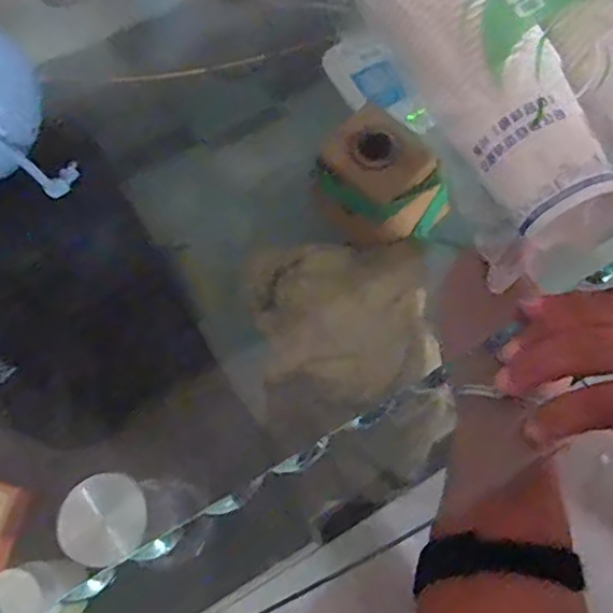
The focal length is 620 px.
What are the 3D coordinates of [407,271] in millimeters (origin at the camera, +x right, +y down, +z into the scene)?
(80, -28, 489)

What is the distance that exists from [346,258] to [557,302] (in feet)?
0.712

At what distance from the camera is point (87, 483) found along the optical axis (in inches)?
12.82

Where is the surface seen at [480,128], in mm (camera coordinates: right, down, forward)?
(93, -95, 326)

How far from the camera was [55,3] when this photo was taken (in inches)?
21.99

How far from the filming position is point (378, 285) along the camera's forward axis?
486 millimetres

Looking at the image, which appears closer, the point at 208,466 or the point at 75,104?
the point at 208,466

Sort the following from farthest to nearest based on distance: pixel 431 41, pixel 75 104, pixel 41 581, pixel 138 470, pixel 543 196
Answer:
pixel 75 104, pixel 138 470, pixel 41 581, pixel 431 41, pixel 543 196

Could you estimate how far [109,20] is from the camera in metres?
0.599

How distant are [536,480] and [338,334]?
181mm

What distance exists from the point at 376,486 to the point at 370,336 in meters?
0.117

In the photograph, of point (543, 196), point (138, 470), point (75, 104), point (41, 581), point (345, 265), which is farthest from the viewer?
point (75, 104)

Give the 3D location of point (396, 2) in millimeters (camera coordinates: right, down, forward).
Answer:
(52, -175, 353)

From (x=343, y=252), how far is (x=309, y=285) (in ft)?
0.161

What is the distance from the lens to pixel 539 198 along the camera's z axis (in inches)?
11.86

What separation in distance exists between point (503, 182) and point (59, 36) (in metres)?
0.463

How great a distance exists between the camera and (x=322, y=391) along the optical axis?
1.552 feet

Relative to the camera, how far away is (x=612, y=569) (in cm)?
73.0

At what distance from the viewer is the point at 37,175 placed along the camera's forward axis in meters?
0.359

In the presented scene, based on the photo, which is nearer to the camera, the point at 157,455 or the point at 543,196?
the point at 543,196

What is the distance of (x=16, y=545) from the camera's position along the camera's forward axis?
0.433 meters

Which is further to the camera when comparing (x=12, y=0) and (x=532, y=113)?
(x=12, y=0)

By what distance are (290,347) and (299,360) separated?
0.041 ft
